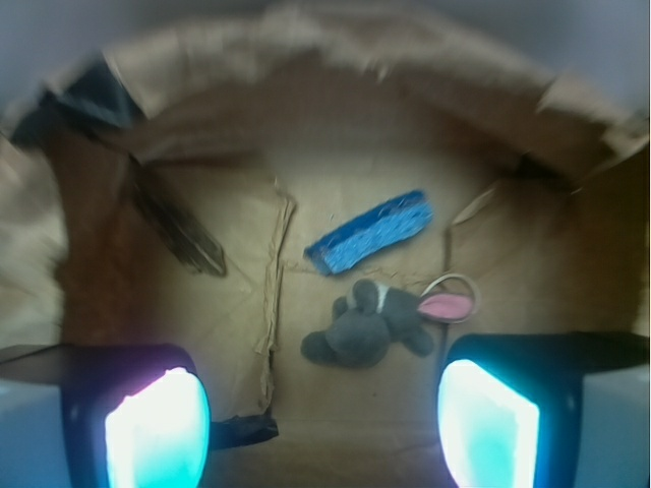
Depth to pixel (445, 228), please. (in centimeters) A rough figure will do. It's 20 centimeters away.
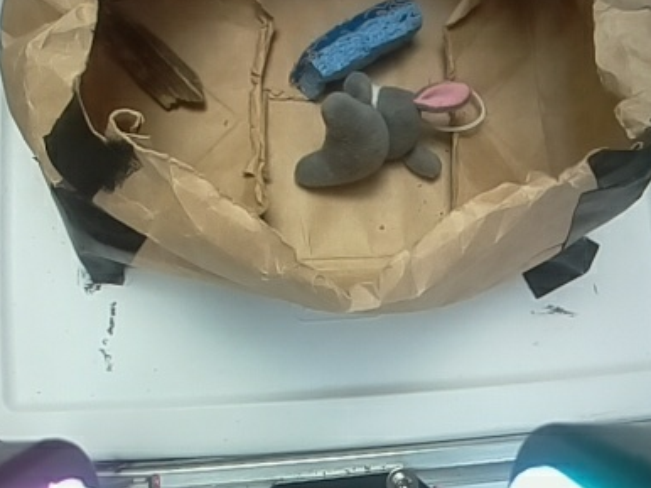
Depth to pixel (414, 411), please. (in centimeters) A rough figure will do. It's 28 centimeters away.
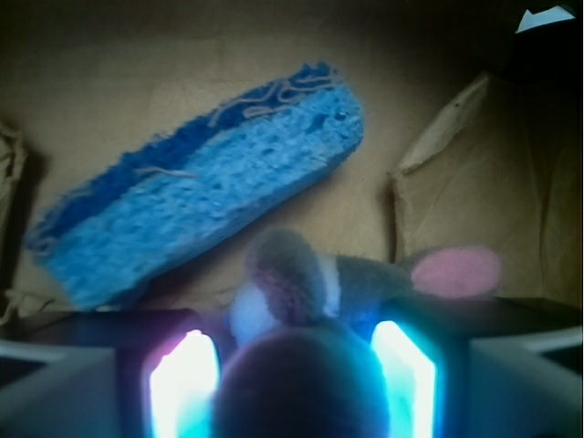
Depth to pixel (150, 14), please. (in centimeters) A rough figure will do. It's 8 centimeters away.
